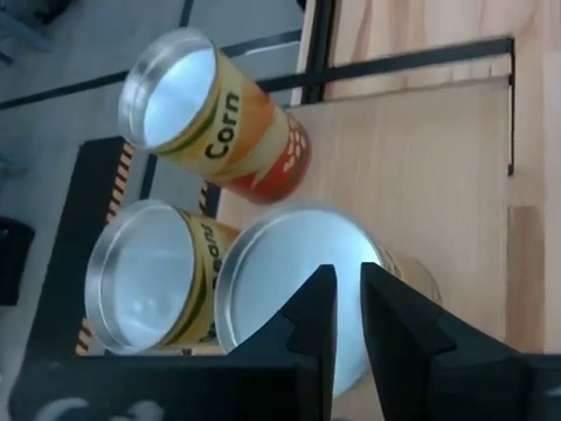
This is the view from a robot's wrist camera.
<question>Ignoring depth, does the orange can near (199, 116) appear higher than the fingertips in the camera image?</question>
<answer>Yes.</answer>
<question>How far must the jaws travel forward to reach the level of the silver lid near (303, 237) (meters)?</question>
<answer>Estimated 0.024m.</answer>
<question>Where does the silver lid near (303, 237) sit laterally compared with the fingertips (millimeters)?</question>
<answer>From here, 13mm to the left.</answer>
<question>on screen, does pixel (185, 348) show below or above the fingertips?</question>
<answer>In the image, pixel (185, 348) is below the fingertips.</answer>
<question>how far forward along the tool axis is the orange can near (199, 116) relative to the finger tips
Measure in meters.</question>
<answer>Still 0.084m.</answer>
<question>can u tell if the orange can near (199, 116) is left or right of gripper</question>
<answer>Left, as far as I can tell.</answer>
